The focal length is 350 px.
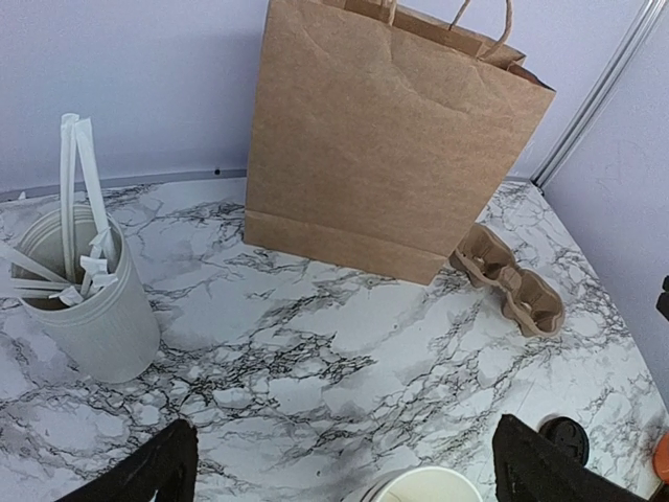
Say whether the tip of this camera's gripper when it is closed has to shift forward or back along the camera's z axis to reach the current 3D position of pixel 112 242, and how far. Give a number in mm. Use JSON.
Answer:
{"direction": "forward", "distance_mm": 154}

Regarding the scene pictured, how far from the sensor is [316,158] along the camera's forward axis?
1.093 ft

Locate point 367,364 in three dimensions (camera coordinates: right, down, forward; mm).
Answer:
(30, 121, 390)

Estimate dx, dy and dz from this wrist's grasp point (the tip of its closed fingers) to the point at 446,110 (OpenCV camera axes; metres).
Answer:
(0.088, -0.176, 0.175)

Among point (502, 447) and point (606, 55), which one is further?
point (606, 55)

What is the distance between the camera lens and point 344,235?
42.1cm

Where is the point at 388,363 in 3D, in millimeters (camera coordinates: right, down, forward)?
(55, 123, 397)

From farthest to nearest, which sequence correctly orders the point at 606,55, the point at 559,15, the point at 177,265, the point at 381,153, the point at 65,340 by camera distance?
the point at 606,55 > the point at 559,15 > the point at 177,265 > the point at 381,153 > the point at 65,340

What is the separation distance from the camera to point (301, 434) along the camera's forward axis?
325mm

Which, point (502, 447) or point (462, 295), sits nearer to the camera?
point (502, 447)

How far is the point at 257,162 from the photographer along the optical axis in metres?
0.347

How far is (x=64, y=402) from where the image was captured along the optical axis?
0.270 meters

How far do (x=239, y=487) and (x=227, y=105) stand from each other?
480mm

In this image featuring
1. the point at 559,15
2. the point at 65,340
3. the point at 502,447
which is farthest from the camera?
the point at 559,15

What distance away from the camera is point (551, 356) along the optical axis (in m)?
0.458

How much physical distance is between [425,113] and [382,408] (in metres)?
0.300

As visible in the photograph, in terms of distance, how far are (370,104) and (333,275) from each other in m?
0.238

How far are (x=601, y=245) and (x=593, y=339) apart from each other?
0.277 meters

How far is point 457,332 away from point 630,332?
49.4 cm

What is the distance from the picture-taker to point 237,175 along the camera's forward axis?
54.5cm

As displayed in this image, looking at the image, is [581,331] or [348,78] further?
[581,331]

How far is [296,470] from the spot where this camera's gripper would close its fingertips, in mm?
263

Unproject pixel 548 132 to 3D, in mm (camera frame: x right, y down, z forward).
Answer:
(477, -288, 682)

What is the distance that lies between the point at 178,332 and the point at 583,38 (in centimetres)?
83.9

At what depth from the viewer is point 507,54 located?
300 millimetres

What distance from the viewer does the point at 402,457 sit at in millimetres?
331

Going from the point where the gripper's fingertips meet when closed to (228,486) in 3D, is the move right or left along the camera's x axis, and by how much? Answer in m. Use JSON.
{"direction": "left", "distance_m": 0.107}
